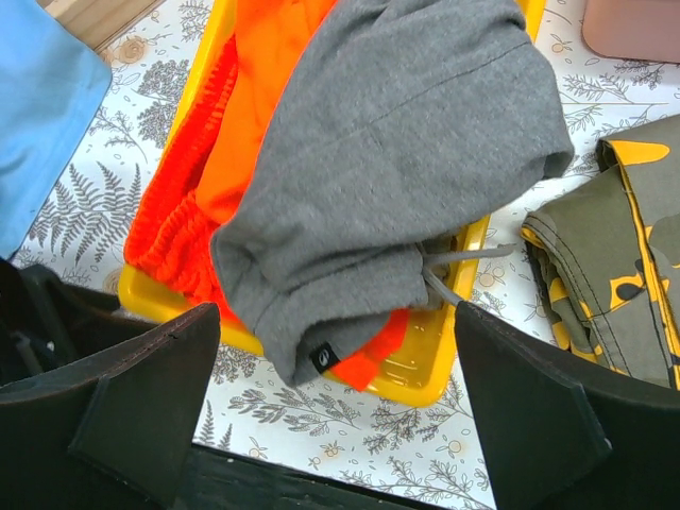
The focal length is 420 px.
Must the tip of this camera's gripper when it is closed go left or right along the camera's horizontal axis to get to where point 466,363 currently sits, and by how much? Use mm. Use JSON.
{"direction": "right", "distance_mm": 42}

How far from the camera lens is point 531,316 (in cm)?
31.8

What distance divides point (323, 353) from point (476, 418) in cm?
11.8

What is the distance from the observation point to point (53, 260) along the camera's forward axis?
0.396 meters

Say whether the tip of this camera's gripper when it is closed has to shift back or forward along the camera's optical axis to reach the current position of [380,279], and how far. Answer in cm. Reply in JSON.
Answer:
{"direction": "forward", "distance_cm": 6.2}

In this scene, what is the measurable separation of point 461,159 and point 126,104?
14.06 inches

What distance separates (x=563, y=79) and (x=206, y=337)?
35.0cm

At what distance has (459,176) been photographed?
19.2cm

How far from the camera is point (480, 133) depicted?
189 millimetres

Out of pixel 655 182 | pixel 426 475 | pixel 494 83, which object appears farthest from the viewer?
pixel 426 475

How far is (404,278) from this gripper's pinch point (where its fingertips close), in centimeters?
7.0

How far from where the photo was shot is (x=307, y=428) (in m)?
0.335

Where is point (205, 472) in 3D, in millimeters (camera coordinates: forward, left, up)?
(346, 113, -177)

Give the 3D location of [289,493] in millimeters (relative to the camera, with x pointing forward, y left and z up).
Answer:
(333, 41, -188)

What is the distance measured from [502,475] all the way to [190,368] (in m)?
0.090

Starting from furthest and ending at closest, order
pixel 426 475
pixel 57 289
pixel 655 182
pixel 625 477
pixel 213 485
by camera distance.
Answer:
pixel 213 485 > pixel 426 475 > pixel 655 182 > pixel 57 289 > pixel 625 477

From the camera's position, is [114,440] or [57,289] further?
[57,289]

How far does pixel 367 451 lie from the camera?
0.325 meters

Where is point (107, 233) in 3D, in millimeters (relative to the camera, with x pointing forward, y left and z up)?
(390, 219, 25)

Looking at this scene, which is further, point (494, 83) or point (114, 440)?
point (494, 83)

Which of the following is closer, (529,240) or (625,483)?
(625,483)

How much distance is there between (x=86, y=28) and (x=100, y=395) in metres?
0.448

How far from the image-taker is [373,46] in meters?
0.198

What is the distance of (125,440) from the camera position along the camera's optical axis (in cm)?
8.5

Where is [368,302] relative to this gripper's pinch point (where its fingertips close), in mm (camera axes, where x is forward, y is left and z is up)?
(62, -15, -2)

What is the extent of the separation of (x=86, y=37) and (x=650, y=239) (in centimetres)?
51.1

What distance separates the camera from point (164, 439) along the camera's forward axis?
10.4cm
